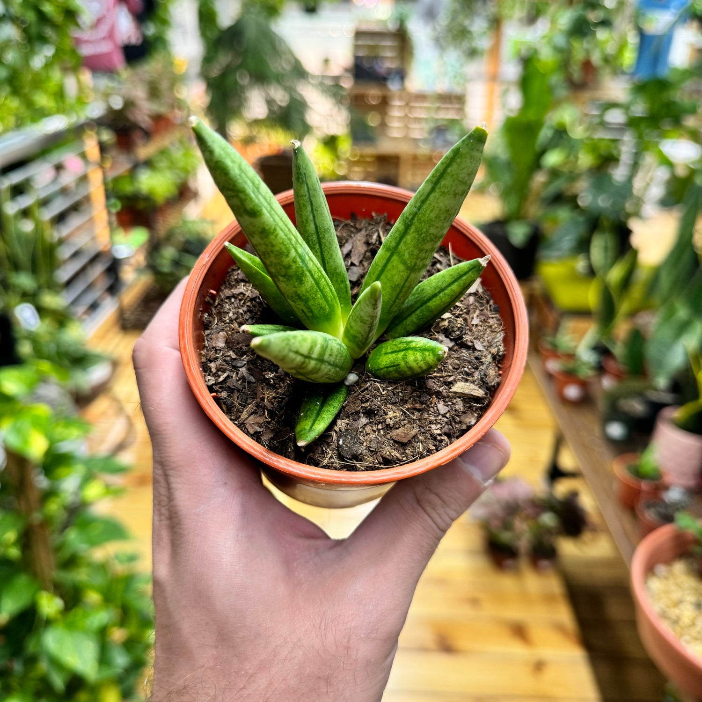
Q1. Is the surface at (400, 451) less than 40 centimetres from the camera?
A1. Yes.

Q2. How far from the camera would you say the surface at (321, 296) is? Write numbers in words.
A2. Twenty-two centimetres.

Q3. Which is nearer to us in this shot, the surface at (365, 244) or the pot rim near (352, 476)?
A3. The pot rim near (352, 476).

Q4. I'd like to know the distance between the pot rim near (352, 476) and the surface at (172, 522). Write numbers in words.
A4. Six centimetres.

